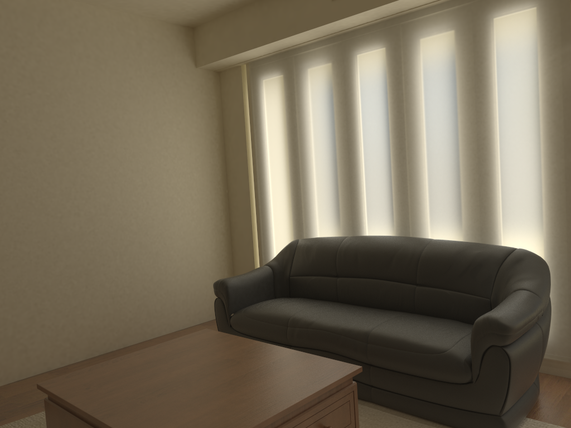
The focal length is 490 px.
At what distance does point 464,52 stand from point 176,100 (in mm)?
2710

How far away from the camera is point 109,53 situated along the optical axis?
4.34 m

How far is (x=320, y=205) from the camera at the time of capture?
14.6ft

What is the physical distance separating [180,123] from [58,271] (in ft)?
5.93

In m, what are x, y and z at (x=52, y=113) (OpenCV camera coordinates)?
(-1.88, -0.81, 3.99)

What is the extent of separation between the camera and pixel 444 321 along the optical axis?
10.1 ft

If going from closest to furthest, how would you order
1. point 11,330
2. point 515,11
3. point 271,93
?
point 515,11, point 11,330, point 271,93

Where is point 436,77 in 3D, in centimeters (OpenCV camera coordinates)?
(111, -100, 361)

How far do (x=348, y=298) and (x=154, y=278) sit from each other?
1.94 metres

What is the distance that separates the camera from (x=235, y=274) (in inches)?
211

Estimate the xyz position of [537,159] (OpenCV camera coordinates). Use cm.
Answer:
(163, -36, 320)

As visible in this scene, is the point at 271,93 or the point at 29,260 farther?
the point at 271,93

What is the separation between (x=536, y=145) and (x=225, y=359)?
2.36 meters

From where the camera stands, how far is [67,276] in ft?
13.4

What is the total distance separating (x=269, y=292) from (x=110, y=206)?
159cm

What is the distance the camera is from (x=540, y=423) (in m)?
2.66

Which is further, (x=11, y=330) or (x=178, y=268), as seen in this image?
(x=178, y=268)

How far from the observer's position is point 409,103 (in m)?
3.78

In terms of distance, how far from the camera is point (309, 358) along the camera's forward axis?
2.52 meters

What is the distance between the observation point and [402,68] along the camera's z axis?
3786 millimetres

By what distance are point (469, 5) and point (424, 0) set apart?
312mm

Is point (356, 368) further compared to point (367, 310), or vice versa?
point (367, 310)

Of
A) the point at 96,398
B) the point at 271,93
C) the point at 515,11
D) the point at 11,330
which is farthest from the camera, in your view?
the point at 271,93
